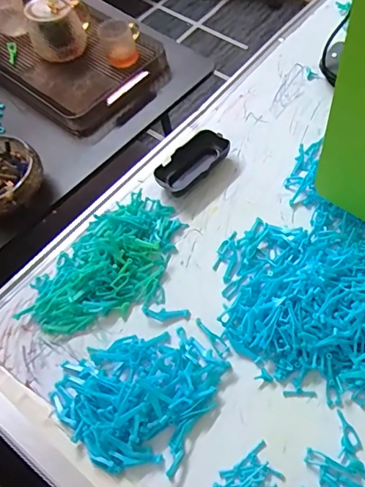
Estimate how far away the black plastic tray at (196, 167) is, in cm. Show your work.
Edges: (162, 187), (221, 134)
Real size ≈ 10.8 cm
Apparent size = √((221 - 162)² + (187 - 134)²) = 79 px
Focal length ≈ 440 px
Distance = focal length × real size / apparent size = 440 × 10.8 / 79 = 60.2 cm
